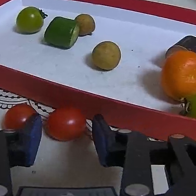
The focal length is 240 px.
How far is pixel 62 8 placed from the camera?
339 mm

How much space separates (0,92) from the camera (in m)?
0.212

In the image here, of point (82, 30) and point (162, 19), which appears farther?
point (162, 19)

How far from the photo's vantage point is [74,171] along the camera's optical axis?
0.525ft

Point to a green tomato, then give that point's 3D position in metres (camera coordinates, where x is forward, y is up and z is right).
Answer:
(30,19), at (0.272, 0.093, -0.081)

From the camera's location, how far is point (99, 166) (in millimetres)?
165

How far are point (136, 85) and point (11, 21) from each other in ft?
0.673

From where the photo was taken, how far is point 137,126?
175 mm

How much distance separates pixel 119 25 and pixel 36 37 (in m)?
0.110

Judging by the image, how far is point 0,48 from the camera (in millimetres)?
263

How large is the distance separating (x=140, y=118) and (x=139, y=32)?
165 mm

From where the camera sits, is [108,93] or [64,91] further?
[108,93]

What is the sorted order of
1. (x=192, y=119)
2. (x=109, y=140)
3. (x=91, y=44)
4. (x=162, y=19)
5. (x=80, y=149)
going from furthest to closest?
(x=162, y=19) > (x=91, y=44) > (x=80, y=149) > (x=192, y=119) > (x=109, y=140)

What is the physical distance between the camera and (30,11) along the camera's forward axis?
0.271 meters

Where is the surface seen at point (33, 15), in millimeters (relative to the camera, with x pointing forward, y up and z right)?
(271, 99, -76)

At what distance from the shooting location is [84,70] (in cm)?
24.2

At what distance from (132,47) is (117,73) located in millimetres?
52

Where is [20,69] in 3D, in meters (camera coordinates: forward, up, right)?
(0.237, 0.029, -0.078)
